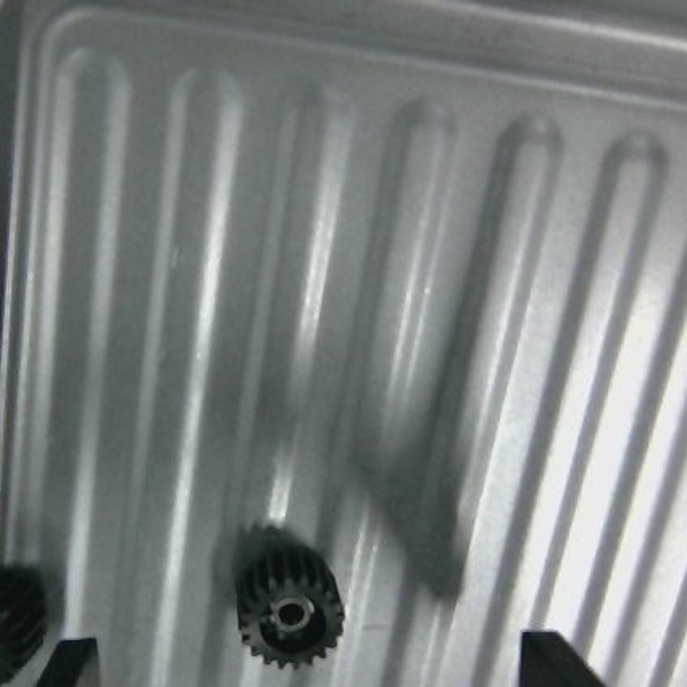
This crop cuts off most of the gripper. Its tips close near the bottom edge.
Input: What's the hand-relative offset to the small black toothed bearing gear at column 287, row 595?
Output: left by 4 millimeters, up by 17 millimeters, back by 9 millimeters
